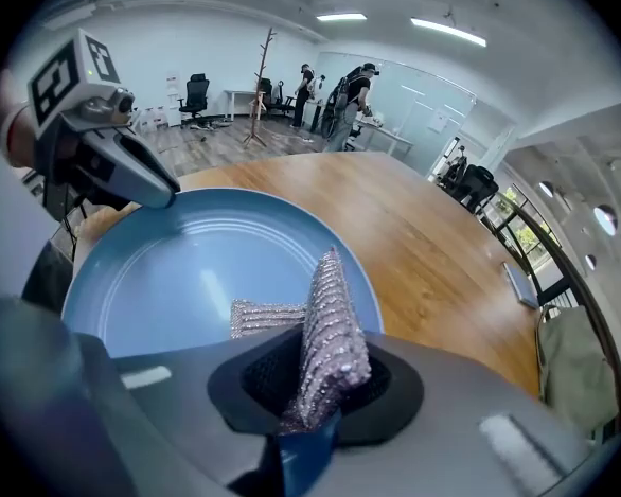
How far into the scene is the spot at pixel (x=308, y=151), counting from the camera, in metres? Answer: Measured from the camera, the spot at pixel (x=308, y=151) is 2.622 m away.
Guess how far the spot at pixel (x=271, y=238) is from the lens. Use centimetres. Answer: The distance between the lens and the spot at pixel (x=271, y=238) is 16.6 cm.
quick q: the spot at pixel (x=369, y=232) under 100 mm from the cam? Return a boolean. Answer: false
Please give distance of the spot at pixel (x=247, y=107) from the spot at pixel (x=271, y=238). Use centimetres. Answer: The spot at pixel (x=271, y=238) lies at a distance from the spot at pixel (x=247, y=107) of about 524.9 cm.
